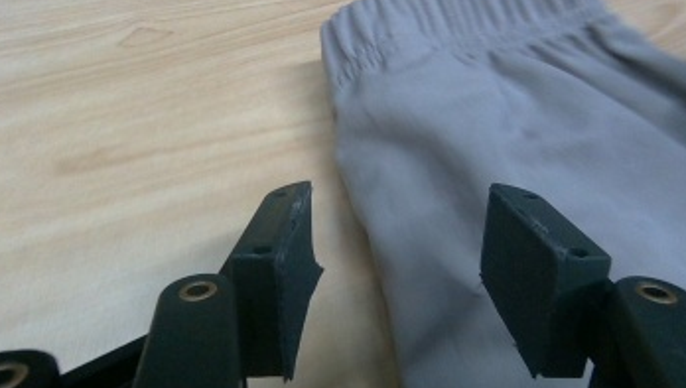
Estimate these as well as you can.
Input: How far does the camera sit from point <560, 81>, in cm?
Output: 17.3 cm
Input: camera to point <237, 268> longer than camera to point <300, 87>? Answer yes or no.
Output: No
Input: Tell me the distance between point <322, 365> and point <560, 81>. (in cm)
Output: 14.5 cm
